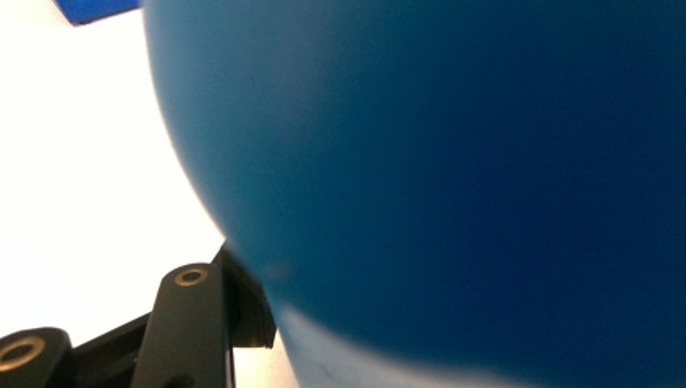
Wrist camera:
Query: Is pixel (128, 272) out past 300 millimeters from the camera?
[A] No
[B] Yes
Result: A
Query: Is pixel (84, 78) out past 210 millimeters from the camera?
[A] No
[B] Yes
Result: B
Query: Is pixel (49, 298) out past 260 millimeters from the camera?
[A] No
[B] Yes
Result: A
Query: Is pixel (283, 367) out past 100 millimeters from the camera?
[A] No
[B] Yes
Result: B
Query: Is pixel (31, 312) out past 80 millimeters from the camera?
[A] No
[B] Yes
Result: B
